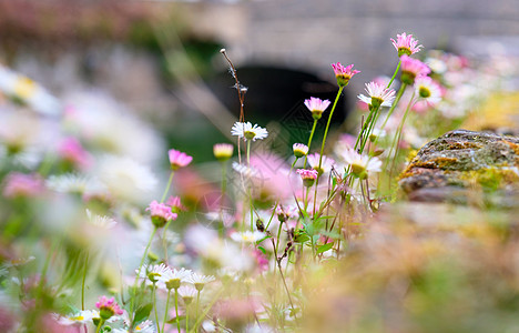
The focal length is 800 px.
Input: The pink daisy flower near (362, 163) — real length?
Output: About 20 mm
